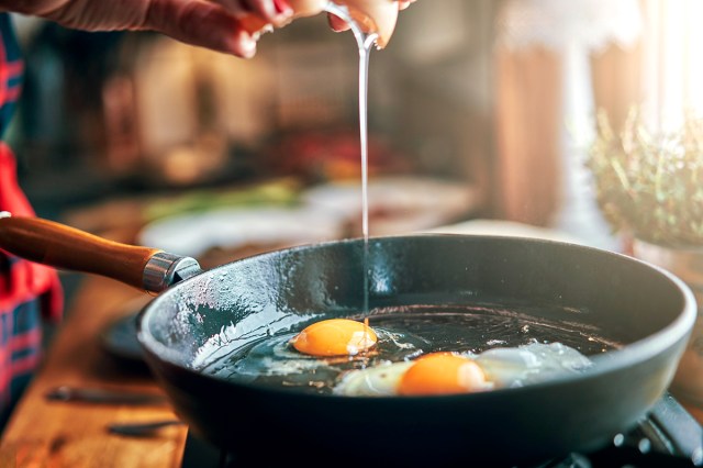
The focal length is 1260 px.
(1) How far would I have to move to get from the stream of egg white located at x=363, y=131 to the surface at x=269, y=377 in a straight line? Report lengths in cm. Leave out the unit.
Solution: 14.7
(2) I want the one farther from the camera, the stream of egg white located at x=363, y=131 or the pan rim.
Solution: stream of egg white
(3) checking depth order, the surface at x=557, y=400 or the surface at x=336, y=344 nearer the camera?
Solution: surface at x=557, y=400
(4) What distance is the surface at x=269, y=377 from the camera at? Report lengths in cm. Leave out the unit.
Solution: 65.9
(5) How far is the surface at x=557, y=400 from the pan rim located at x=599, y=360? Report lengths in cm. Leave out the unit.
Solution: 5.3
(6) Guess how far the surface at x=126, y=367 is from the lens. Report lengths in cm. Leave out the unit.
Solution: 101.4
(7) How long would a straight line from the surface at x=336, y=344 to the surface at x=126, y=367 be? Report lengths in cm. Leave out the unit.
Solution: 37.9
